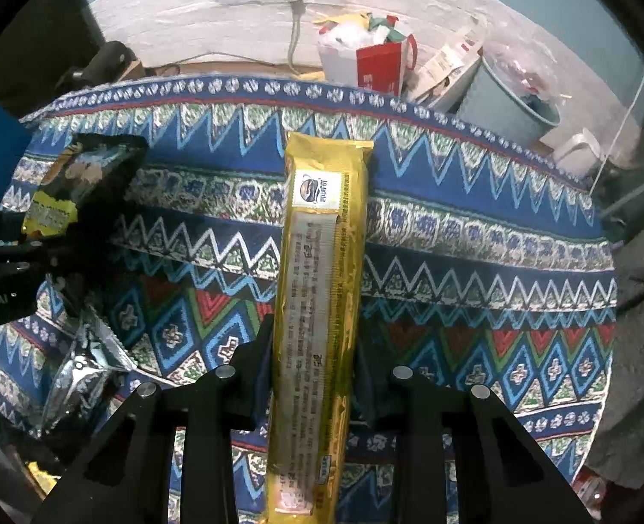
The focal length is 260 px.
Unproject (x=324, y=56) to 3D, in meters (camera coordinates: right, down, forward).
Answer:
(0.009, -0.414, 0.416)

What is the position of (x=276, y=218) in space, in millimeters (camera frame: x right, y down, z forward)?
(-25, -24, 144)

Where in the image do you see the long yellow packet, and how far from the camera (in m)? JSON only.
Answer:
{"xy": [320, 322], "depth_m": 0.095}

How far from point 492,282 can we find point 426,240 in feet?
0.177

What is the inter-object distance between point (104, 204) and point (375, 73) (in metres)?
0.517

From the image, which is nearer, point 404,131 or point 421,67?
point 404,131

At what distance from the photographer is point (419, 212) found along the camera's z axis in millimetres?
147

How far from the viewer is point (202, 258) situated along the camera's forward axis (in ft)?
0.458

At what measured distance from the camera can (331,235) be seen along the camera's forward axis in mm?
102

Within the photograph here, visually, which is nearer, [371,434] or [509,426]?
[509,426]

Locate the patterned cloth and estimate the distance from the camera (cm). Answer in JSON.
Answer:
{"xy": [474, 245], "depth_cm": 14.7}

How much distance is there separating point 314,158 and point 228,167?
0.067 meters

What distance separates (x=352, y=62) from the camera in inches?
15.41

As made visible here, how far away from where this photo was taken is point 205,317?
133mm

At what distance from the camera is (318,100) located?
0.477 feet

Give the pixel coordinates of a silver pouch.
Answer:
(81,373)

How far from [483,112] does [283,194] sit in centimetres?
57.4

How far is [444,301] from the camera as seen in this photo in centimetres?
14.2

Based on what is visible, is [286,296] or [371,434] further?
[371,434]

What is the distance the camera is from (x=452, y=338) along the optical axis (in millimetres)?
137
